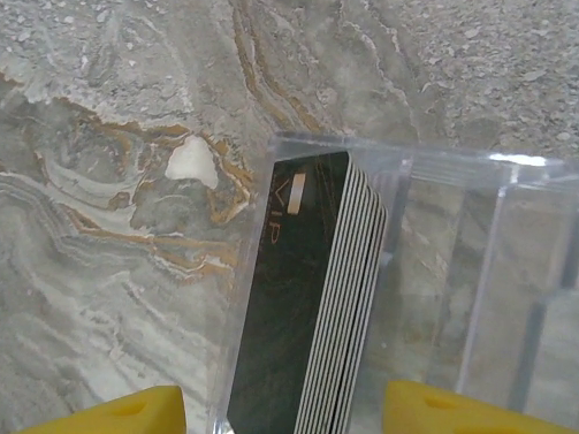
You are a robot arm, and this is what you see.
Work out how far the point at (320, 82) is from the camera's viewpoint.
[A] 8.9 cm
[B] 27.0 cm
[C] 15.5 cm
[C] 15.5 cm
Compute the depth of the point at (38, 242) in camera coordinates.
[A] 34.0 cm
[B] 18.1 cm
[B] 18.1 cm
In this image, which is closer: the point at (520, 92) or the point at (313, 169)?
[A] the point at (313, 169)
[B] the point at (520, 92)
[A] the point at (313, 169)
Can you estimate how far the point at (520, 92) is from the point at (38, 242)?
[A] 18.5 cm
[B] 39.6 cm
[A] 18.5 cm
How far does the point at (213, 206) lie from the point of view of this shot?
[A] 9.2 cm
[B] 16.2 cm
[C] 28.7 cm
[B] 16.2 cm
